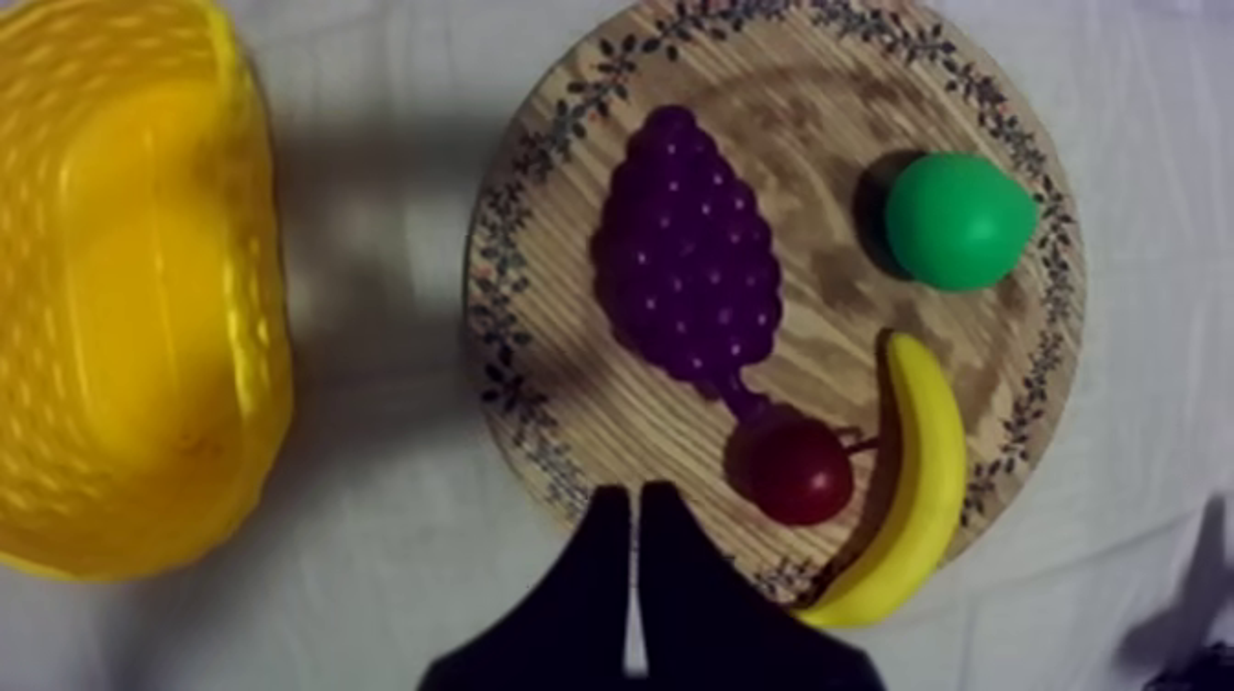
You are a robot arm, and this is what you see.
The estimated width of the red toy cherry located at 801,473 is 4.7 centimetres.
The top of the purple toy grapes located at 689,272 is 5.0 centimetres above the tabletop.
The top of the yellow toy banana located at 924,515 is 4.4 centimetres above the tabletop.
